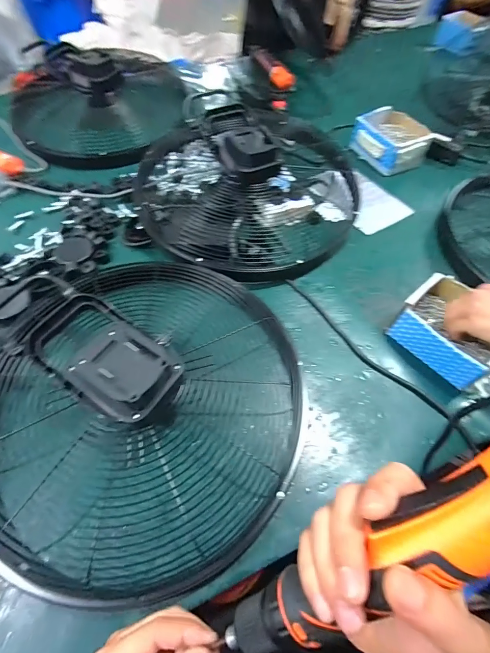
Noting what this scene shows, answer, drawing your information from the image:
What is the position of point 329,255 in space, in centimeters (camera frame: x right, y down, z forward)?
(15.7, -13.0, 59.9)

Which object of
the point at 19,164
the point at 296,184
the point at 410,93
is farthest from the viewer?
the point at 410,93

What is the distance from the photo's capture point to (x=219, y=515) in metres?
0.39

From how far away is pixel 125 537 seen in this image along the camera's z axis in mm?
370

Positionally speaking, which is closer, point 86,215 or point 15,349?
point 15,349

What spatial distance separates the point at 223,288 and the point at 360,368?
249mm

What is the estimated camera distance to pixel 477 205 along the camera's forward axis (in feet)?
2.13

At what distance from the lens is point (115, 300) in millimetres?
464

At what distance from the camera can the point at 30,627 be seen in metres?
0.33

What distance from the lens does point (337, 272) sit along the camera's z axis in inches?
23.08

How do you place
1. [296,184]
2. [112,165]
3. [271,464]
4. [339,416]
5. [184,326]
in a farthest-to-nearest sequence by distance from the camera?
[112,165] → [296,184] → [184,326] → [339,416] → [271,464]

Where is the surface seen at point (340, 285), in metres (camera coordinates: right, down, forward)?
(0.168, -0.072, 0.570)

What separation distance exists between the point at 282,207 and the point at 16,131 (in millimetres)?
662

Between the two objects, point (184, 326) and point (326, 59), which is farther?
point (326, 59)

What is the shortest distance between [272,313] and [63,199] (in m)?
0.50

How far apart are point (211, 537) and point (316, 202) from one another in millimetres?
608

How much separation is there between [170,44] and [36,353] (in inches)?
82.27

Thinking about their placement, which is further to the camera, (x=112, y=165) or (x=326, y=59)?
(x=326, y=59)

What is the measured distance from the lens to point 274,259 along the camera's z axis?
0.57 meters

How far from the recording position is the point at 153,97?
81.9cm

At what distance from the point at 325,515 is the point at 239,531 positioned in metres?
0.22

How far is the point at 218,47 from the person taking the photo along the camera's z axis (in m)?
2.03

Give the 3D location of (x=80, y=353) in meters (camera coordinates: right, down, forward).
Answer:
(-0.192, 0.032, 0.379)
